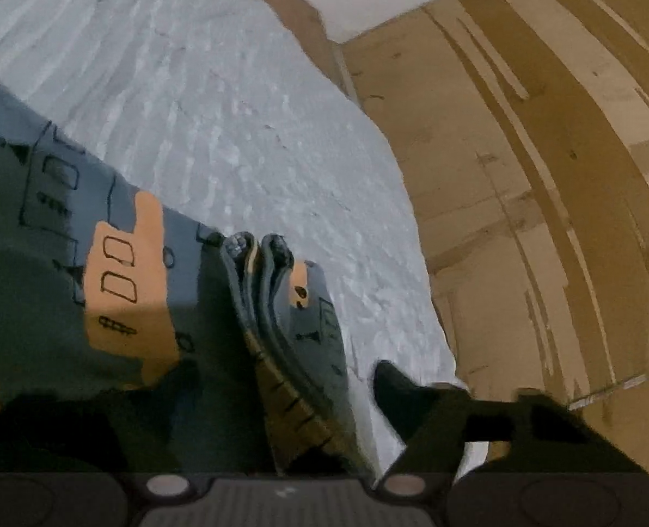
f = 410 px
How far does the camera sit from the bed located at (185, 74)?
Approximately 10 in.
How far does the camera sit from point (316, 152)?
Approximately 18 in.
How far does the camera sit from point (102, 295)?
Approximately 5 in.
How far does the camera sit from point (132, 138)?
Approximately 8 in.
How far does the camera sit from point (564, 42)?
Approximately 37 in.
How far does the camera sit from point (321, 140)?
Approximately 19 in.
